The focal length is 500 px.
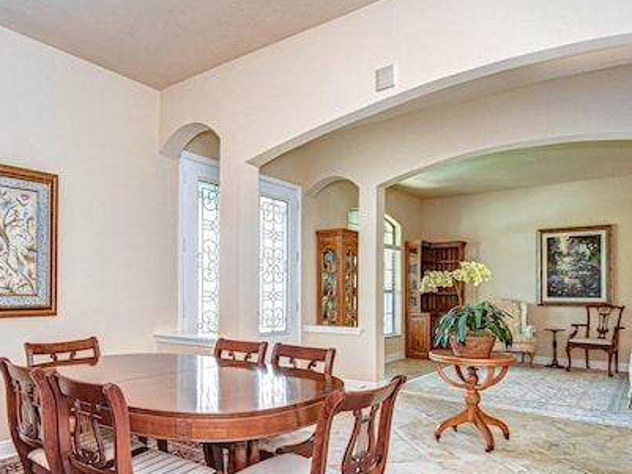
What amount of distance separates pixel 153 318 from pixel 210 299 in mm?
647

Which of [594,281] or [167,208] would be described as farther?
[594,281]

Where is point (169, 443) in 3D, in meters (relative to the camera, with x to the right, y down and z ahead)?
(-1.06, 1.49, 3.45)

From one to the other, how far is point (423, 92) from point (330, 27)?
0.86 meters

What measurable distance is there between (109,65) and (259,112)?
133cm

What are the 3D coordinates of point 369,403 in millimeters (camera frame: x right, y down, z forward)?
(174, 559, 1666)

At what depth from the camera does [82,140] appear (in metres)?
3.89

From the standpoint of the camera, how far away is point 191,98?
4.35m

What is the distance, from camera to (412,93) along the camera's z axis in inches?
126

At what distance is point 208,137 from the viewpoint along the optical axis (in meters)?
5.00

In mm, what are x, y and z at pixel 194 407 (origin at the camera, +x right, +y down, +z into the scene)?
(-456, 638, 1810)

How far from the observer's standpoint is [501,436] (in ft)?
13.5

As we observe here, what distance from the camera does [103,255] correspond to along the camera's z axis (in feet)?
13.1

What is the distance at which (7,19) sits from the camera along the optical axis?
331cm

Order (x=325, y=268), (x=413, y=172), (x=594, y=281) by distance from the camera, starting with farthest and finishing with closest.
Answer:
(x=594, y=281) > (x=325, y=268) > (x=413, y=172)

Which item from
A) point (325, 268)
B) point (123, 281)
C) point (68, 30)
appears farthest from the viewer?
point (325, 268)

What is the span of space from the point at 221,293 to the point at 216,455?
1818 mm

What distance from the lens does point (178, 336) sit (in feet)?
13.7

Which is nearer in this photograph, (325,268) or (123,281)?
(123,281)

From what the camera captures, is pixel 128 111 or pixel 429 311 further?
pixel 429 311

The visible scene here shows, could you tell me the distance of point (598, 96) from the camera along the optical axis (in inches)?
179

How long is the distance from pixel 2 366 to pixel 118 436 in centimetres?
85

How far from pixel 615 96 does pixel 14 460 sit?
5.40 meters
